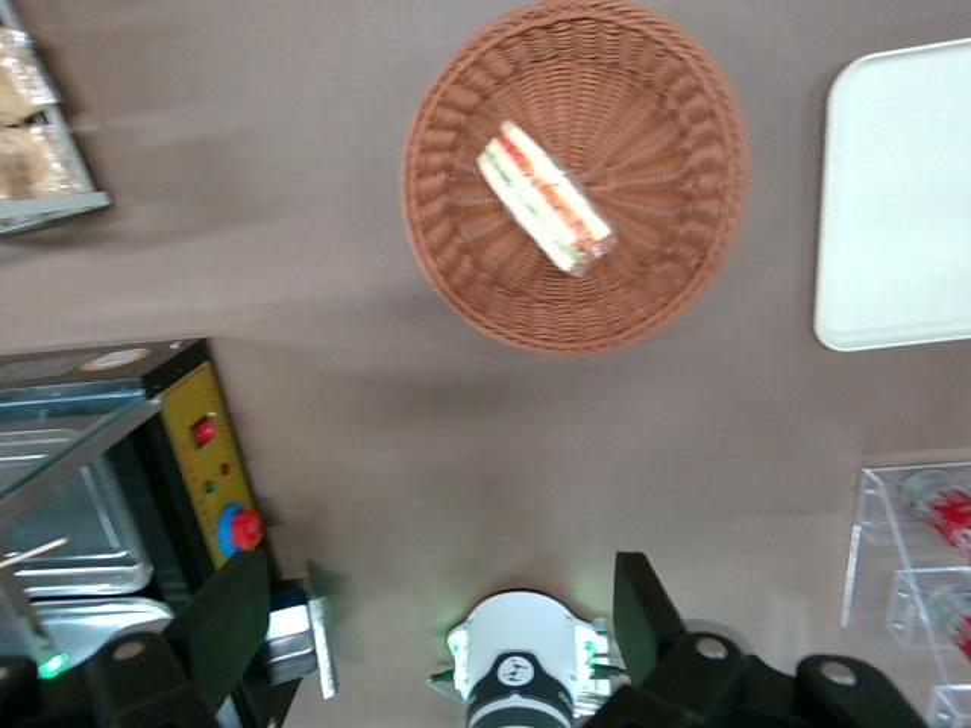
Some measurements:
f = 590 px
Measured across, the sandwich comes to 5.2 centimetres.
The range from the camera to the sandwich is 46.5 centimetres.
